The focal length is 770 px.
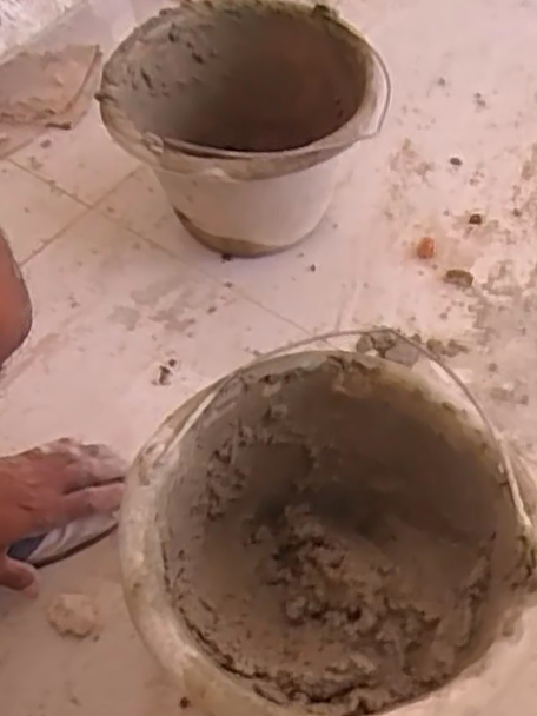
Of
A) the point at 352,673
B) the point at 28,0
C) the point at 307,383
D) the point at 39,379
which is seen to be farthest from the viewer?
the point at 28,0

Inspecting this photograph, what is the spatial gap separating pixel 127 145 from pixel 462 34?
0.537 metres

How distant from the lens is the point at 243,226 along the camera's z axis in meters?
0.756

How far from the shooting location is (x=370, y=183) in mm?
886

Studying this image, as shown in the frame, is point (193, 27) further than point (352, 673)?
Yes

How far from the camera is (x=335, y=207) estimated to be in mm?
867

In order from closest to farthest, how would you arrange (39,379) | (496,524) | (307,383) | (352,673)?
1. (352,673)
2. (496,524)
3. (307,383)
4. (39,379)

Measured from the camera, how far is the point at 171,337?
780 mm

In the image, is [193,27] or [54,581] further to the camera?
[193,27]

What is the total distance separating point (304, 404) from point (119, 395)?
257mm

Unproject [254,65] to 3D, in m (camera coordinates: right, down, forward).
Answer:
(-0.013, -0.313, 0.845)

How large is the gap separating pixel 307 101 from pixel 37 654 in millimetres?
611

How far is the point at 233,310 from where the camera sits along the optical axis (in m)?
0.789

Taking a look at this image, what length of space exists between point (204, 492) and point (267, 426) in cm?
6.6

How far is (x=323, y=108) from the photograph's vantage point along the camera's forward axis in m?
0.836

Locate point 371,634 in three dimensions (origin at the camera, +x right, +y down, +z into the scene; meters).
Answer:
(0.067, 0.180, 0.491)

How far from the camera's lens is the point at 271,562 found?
57.5 cm

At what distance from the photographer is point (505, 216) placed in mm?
839

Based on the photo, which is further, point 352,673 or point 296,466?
point 296,466

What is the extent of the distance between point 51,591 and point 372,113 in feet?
1.625

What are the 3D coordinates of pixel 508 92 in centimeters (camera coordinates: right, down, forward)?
(29.1, -32.1, 94.1)

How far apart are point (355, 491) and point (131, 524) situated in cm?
21.2

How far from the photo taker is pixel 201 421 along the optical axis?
0.513 m
